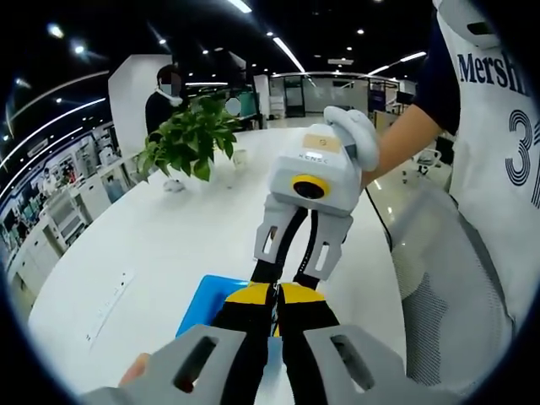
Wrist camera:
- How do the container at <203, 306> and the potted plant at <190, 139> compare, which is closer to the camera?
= container
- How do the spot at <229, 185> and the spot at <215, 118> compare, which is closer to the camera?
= spot at <215, 118>
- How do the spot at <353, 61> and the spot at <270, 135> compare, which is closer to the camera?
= spot at <270, 135>
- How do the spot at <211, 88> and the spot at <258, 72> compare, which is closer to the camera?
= spot at <211, 88>
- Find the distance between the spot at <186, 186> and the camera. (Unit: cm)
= 71.3
